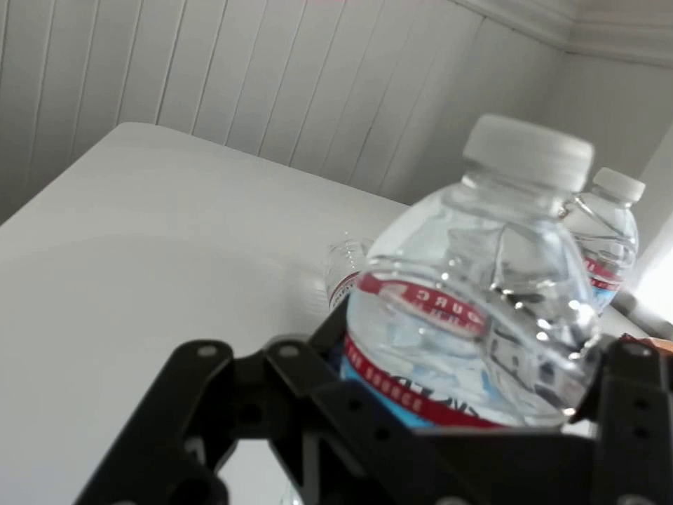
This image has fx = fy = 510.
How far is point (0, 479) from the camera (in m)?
0.217
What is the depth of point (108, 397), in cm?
27.8
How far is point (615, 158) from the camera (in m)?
1.013
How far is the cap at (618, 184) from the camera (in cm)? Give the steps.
True size ≈ 2.9 cm
Opposite edges: (596, 175), (641, 194)
Size in pixels = sqrt((641 - 596)^2 + (194 - 175)^2) = 49 px
Depth = focal length * true size / size in pixels = 510 * 2.9 / 49 = 30.2 cm
